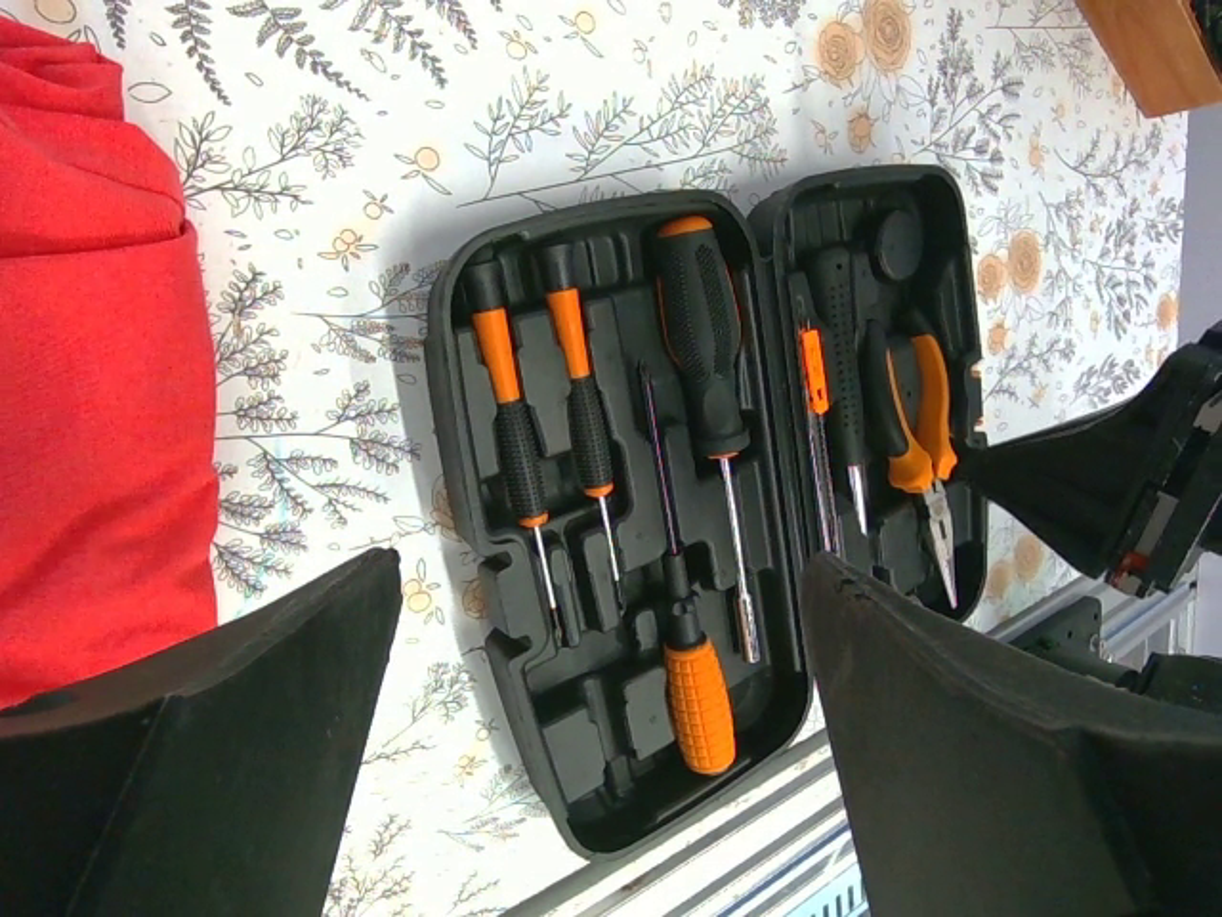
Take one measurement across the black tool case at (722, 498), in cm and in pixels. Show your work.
Real span ≈ 25.1 cm
Opposite edges: (682, 191), (757, 765)
Span in the image = √((757 - 682)² + (765 - 191)²) = 579 px
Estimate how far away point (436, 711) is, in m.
0.283
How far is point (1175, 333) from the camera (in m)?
0.608
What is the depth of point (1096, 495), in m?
0.304
